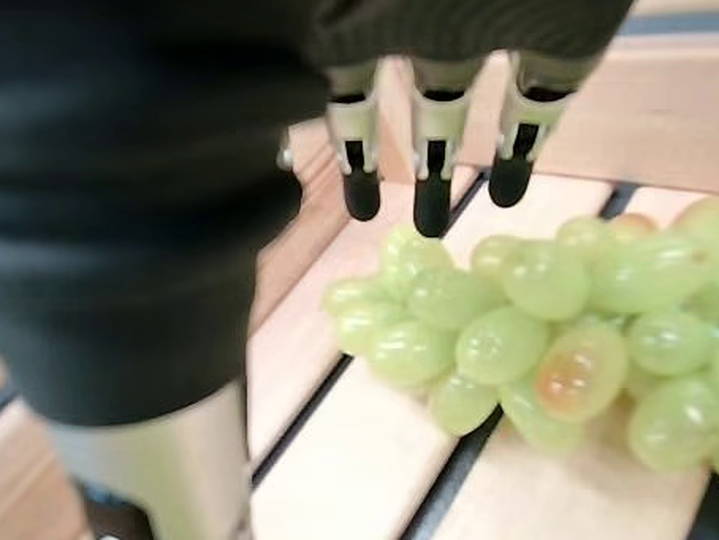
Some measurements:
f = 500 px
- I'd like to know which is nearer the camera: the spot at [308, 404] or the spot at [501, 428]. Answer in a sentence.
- The spot at [501, 428] sits closer.
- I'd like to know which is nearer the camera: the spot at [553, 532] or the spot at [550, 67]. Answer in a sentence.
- The spot at [550, 67] sits closer.
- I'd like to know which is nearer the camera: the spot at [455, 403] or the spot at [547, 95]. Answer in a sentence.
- The spot at [547, 95] sits closer.
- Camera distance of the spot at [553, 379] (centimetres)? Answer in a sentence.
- The depth is 13.2 cm.
